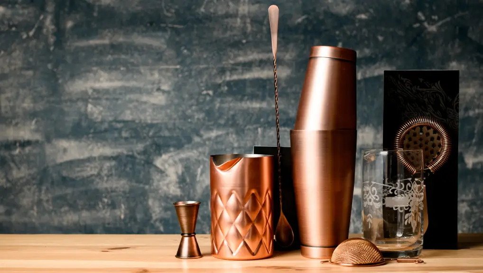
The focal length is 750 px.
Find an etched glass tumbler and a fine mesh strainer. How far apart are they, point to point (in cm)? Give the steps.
Etched glass tumbler: at (393, 201), depth ≈ 104.0 cm
Fine mesh strainer: at (361, 254), depth ≈ 101.0 cm
Offset across the image ≈ 8.5 cm
Depth offset = 104.0 - 101.0 = 3.0 cm
Total distance = √(offset across the image² + depth offset²) = √(8.5² + 3.0²) = 9.0 cm
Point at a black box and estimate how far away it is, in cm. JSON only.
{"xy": [441, 110], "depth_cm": 110.7}
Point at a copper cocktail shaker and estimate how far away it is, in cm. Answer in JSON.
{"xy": [325, 151], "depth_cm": 102.7}
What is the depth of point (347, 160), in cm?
103.5
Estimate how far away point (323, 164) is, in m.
1.028
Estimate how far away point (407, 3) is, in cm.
138.6
